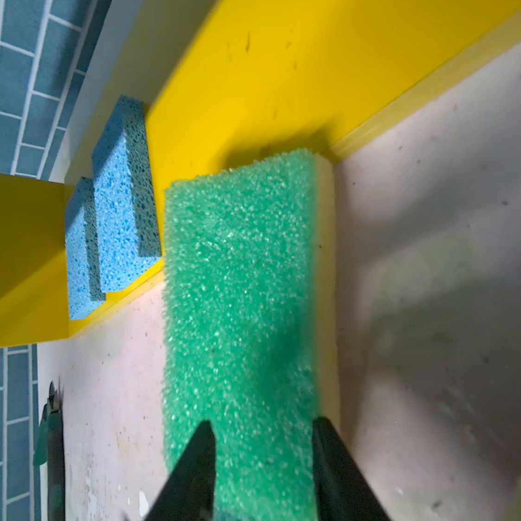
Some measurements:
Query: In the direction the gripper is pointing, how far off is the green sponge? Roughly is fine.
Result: 4 centimeters from the fingertips.
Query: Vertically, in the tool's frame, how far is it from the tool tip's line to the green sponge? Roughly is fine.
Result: Looks like 3 centimeters up.
